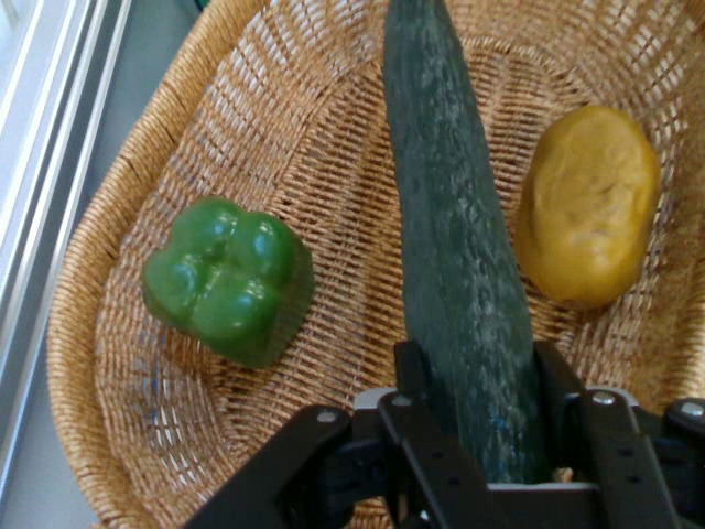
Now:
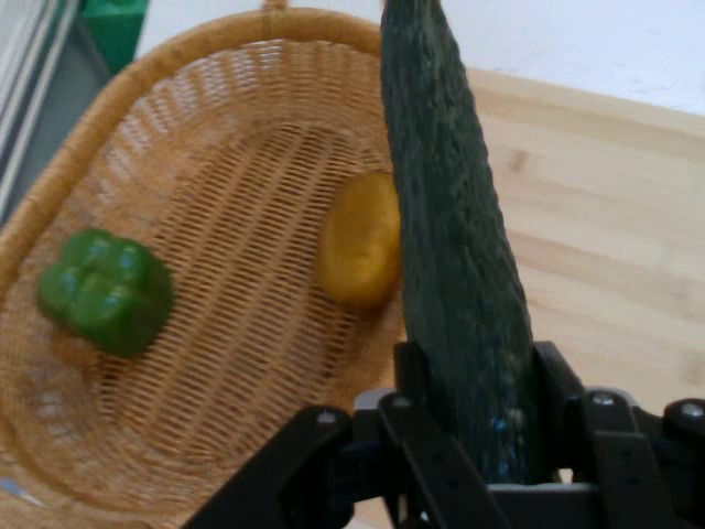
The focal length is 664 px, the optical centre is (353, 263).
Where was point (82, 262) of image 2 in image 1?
[203, 248]
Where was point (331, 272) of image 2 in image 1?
[549, 257]
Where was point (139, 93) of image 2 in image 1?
[252, 8]
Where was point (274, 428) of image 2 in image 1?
hidden
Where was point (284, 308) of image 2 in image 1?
hidden
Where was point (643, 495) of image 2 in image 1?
on the gripper
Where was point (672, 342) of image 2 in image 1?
out of view
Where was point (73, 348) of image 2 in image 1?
[188, 352]
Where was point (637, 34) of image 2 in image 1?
out of view
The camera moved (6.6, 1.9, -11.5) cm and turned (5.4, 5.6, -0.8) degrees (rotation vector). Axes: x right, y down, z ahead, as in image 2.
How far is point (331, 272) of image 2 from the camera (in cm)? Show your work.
In image 1: (549, 257)
Lens distortion: small
Corrected for the turn = (549, 257) rotated by (-5.4, -5.6, 0.8) degrees = (480, 321)
Parallax in x = 480 − 331 = 149 px
Pixels from centre = 480 − 353 = 127 px
Depth = (focal length × move right − pixels from centre × move ahead) ÷ parallax = (664 × 6.6 − 127 × (-11.5)) ÷ 149 = (4382.4 − (-1460.5)) ÷ 149 = 5842.9 ÷ 149 = 39.2 cm
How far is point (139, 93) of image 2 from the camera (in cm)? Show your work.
In image 1: (252, 8)
Lens distortion: small
Corrected for the turn = (252, 8) rotated by (-5.4, -5.6, 0.8) degrees = (192, 72)
Parallax in x = 192 − 139 = 53 px
Pixels from centre = 192 − 353 = -161 px
Depth = (focal length × move right − pixels from centre × move ahead) ÷ parallax = (664 × 6.6 − (-161) × (-11.5)) ÷ 53 = (4382.4 − 1851.5) ÷ 53 = 2530.9 ÷ 53 = 47.8 cm
